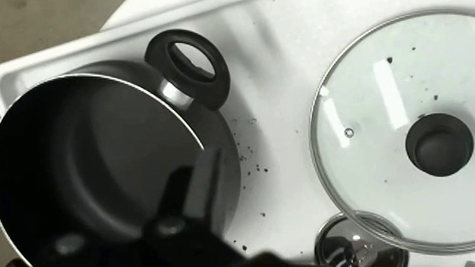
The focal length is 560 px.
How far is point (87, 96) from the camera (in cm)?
61.7
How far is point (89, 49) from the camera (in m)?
0.587
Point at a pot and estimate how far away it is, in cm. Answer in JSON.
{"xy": [117, 121], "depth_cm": 63.0}
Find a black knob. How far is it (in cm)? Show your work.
Pixel: (439, 144)
Edge pixels: (409, 129), (469, 159)
Size in pixels = sqrt((469 - 409)**2 + (159 - 129)**2) = 67 px
Physical size ~ 5.8 cm
Distance = focal length * physical size / size in pixels = 560 * 5.8 / 67 = 48.5 cm
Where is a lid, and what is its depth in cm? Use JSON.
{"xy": [354, 252], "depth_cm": 60.6}
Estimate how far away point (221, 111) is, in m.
0.596
